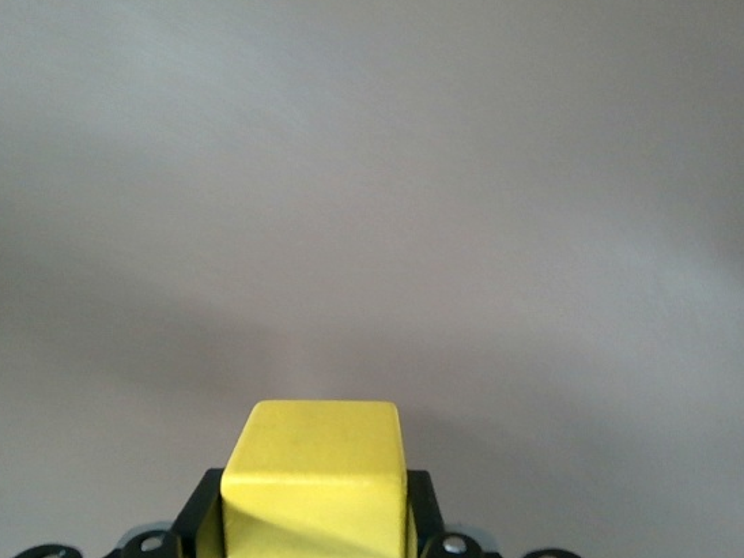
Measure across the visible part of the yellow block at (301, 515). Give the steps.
True size ≈ 4.7 cm
Edge pixels: (223, 515), (406, 515)
Size in the image = 406 - 223 = 183 px
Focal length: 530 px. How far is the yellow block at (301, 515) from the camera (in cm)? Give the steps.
Depth = focal length · true size / size in the image = 530 · 4.7 / 183 = 13.6 cm
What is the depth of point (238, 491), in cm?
13.4
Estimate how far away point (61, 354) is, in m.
0.294
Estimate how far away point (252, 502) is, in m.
0.134
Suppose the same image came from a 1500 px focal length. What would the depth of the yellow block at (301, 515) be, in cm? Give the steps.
Depth = focal length · true size / size in the image = 1500 · 4.7 / 183 = 38.5 cm
